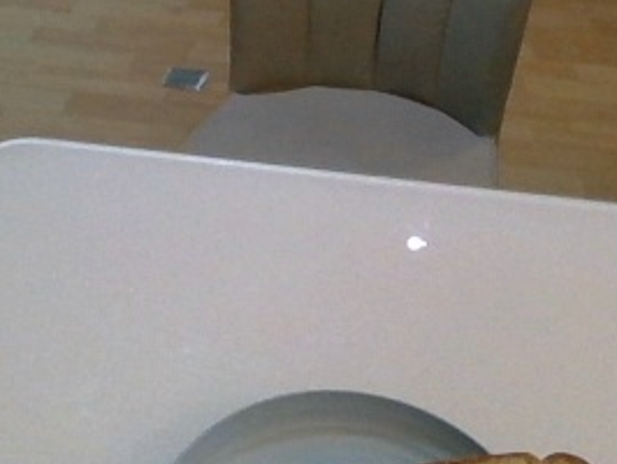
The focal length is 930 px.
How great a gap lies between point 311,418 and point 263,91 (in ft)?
2.642

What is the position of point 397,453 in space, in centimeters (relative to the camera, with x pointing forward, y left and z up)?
(54.0, -5.0, -12.4)

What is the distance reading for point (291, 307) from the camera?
2.163ft

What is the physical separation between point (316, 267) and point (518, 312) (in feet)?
0.486

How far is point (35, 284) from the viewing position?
2.184 feet

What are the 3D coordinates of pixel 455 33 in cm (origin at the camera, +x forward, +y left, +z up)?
(117.9, -18.7, 25.4)

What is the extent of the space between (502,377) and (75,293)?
29.9cm

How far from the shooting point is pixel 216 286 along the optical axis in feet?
2.216

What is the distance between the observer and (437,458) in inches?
21.08

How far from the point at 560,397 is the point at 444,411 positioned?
3.03 inches

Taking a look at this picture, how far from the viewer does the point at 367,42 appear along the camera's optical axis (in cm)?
123.0

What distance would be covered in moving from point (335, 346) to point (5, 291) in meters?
0.238

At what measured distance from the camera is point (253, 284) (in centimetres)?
68.0

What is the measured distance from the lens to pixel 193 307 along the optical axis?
653mm

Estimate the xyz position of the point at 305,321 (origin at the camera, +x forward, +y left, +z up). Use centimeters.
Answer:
(64.8, 0.3, -6.0)

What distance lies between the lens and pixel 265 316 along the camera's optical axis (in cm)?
65.0

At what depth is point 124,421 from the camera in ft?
1.834
